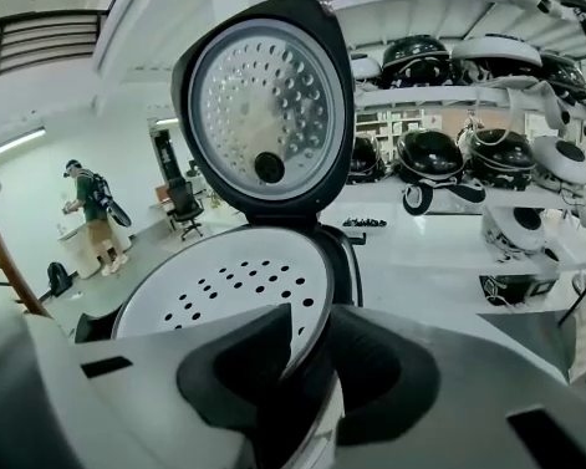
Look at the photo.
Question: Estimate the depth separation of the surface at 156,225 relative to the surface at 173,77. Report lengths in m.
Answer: ~3.54 m

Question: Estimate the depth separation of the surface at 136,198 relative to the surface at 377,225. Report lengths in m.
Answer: ~1.97 m

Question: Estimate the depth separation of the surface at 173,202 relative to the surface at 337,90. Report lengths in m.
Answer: ~3.25 m

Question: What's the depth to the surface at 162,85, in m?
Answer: ~2.26 m

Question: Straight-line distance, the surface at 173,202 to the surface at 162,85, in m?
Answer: ~2.13 m

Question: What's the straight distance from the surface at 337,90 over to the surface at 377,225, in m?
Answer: ~1.29 m

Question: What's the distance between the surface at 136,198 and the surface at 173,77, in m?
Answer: ~4.35 m

